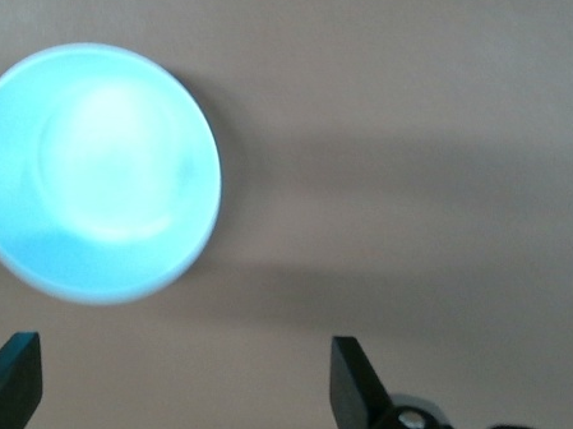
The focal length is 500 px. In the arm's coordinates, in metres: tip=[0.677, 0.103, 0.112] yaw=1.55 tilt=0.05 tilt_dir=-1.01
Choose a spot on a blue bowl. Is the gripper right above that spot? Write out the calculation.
Blue bowl: pixel (93, 183)
Where the gripper would land: (210, 244)
Gap right in the picture ≈ -0.063 m
Gap up in the picture ≈ 0.036 m
Picture right, in the arm's axes = (cos(yaw), sin(yaw)) = (cos(1.55), sin(1.55)) = (0.021, 1.000)
Picture up, in the arm's axes = (-sin(yaw), cos(yaw)) = (-1.000, 0.021)
Move = gap right · picture right + gap up · picture up = -0.063 · (0.021, 1.000) + 0.036 · (-1.000, 0.021) = (-0.037, -0.062) m
Target = tip + move = (0.677, 0.103) + (-0.037, -0.062) = (0.640, 0.041) m
Length of the move = √((-0.037)² + (-0.062)²) = 0.072 m
Lined up (within 0.02 m)? 0.072 ≥ 0.02, so no
